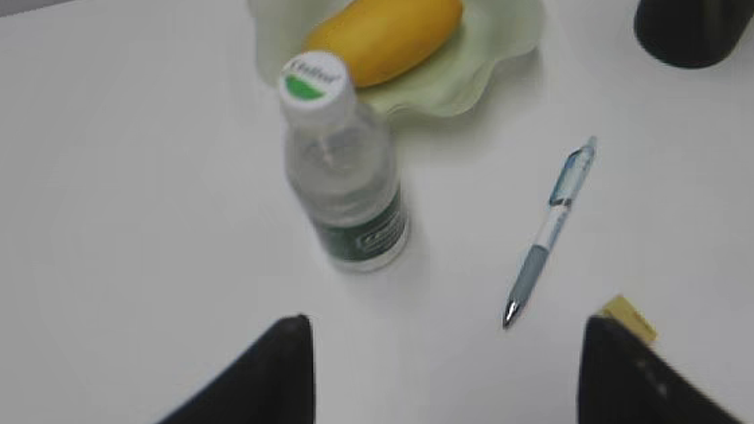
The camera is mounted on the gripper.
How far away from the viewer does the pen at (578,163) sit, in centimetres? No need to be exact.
45 centimetres
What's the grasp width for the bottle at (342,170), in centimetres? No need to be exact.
6 centimetres
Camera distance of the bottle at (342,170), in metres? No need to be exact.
0.32 metres
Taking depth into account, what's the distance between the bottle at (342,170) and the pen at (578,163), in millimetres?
189 millimetres
